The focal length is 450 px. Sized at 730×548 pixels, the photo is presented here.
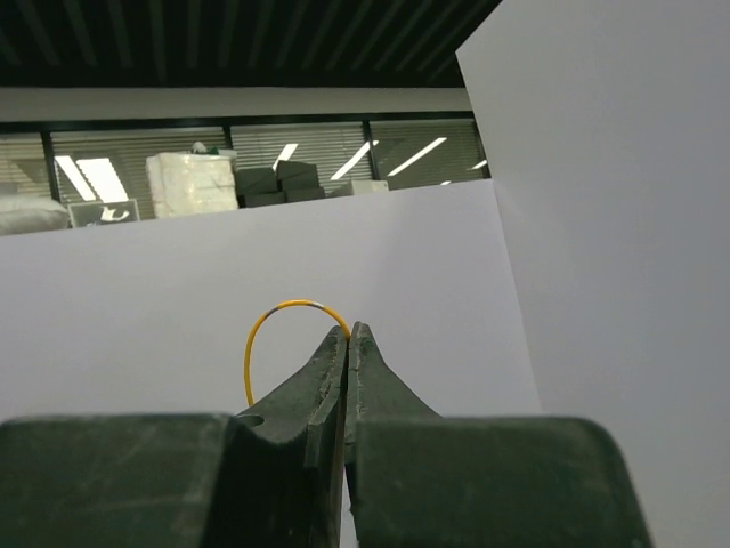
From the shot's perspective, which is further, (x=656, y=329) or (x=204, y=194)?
(x=204, y=194)

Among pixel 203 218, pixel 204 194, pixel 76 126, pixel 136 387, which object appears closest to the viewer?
pixel 136 387

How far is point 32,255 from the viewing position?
0.671 m

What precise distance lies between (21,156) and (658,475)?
3.591 m

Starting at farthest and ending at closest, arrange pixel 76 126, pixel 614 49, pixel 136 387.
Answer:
1. pixel 76 126
2. pixel 136 387
3. pixel 614 49

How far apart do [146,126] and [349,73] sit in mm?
1621

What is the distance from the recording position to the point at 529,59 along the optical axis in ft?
2.520

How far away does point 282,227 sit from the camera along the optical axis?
78.5 centimetres

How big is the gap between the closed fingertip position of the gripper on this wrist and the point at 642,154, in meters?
0.627

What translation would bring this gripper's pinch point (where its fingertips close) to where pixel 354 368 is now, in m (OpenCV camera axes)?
(0.002, 0.002, -0.045)

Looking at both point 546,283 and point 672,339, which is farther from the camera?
point 546,283

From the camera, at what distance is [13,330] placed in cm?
65.0

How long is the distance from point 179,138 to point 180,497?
11.852ft

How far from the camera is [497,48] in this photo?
83.7cm

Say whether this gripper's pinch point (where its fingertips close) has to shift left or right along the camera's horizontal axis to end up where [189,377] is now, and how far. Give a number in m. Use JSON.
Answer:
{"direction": "left", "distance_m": 0.276}

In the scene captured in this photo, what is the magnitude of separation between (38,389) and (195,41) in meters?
2.938

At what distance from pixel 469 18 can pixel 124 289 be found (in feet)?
11.483

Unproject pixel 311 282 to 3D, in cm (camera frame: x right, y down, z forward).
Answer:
(-9.6, 0.9, 78.6)

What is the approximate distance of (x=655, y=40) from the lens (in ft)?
1.852

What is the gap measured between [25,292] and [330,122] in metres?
3.277

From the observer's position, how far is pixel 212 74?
3288 millimetres

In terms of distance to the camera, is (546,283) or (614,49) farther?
(546,283)

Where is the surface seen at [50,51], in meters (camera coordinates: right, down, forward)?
(-1.982, -1.409, 2.790)

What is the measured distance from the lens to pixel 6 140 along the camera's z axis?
2.830 meters

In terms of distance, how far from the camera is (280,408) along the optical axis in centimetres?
8.1

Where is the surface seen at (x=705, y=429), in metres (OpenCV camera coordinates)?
(0.462, 0.208, 0.609)

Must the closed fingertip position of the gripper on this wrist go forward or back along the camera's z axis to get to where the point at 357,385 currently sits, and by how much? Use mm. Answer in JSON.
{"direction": "back", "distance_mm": 56}
